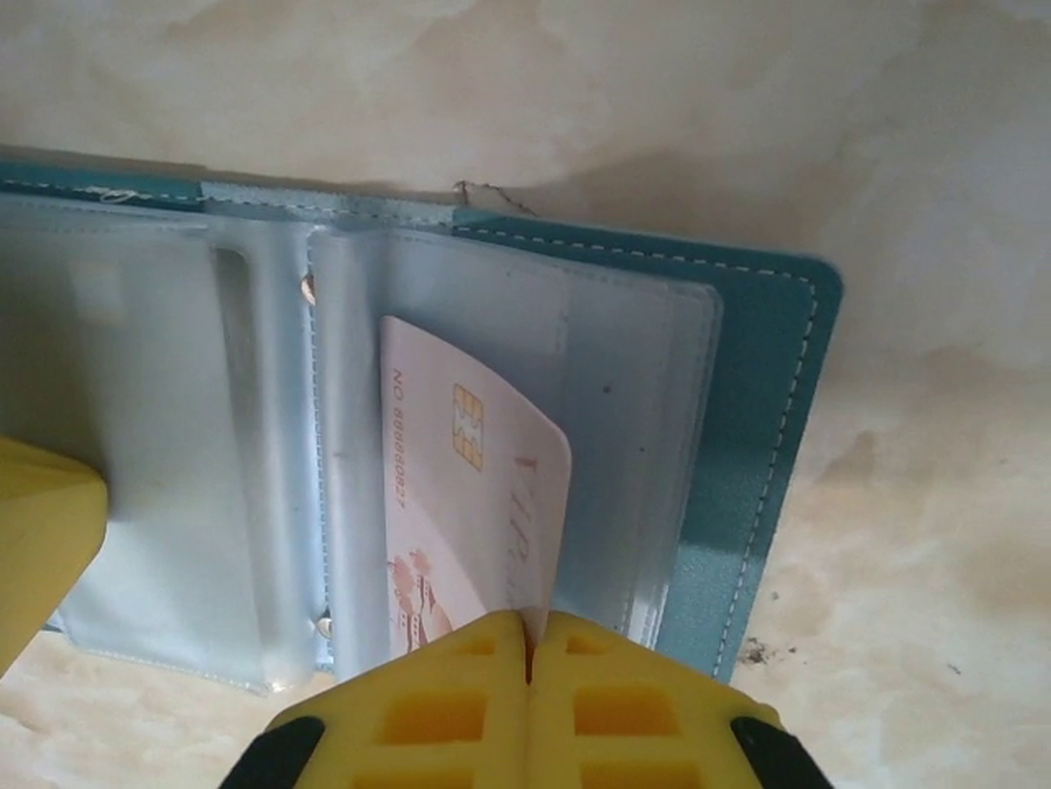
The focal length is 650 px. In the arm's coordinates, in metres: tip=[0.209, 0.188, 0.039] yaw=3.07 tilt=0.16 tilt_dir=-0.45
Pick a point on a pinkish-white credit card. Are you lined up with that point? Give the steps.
Pinkish-white credit card: pixel (478, 495)
Spot straight below the gripper: (551, 537)
Error right in the picture ≈ -0.009 m
Error up in the picture ≈ 0.017 m
Picture right, in the arm's axes = (cos(yaw), sin(yaw)) = (cos(3.07), sin(3.07)) = (-0.997, 0.072)
Picture up, in the arm's axes = (-sin(yaw), cos(yaw)) = (-0.072, -0.997)
Move = error right × picture right + error up × picture up = -0.009 × (-0.997, 0.072) + 0.017 × (-0.072, -0.997) = (0.008, -0.018) m
New position = tip + move = (0.209, 0.188) + (0.008, -0.018) = (0.217, 0.170) m
Distance to move = √(0.008² + (-0.018)²) = 0.01970 m
Lined up (within 0.02 m)? 0.01970 < 0.02, so yes
